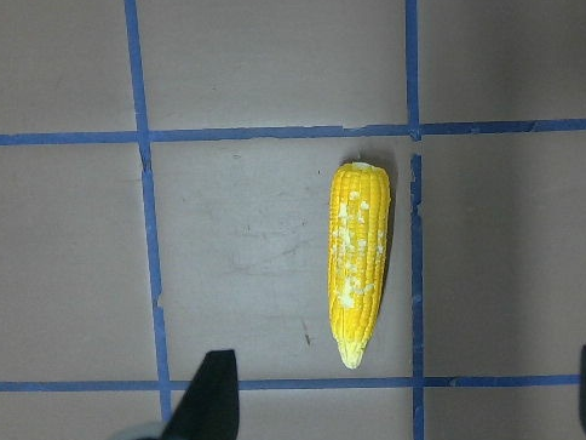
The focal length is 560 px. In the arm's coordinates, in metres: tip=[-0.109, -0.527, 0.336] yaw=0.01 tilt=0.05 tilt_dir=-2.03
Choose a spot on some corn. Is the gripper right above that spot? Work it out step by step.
Corn: pixel (361, 184)
Where the gripper would land: (384, 174)
Gap right in the picture ≈ -0.018 m
Gap up in the picture ≈ -0.006 m
Picture right, in the arm's axes = (cos(yaw), sin(yaw)) = (cos(0.01), sin(0.01)) = (1.000, 0.010)
Picture up, in the arm's axes = (-sin(yaw), cos(yaw)) = (-0.010, 1.000)
Move = gap right × picture right + gap up × picture up = -0.018 × (1.000, 0.010) + (-0.006) × (-0.010, 1.000) = (-0.018, -0.006) m
New position = tip + move = (-0.109, -0.527) + (-0.018, -0.006) = (-0.127, -0.533) m
Length of the move = √((-0.018)² + (-0.006)²) = 0.019 m
Lined up (within 0.02 m)? 0.019 < 0.02, so yes
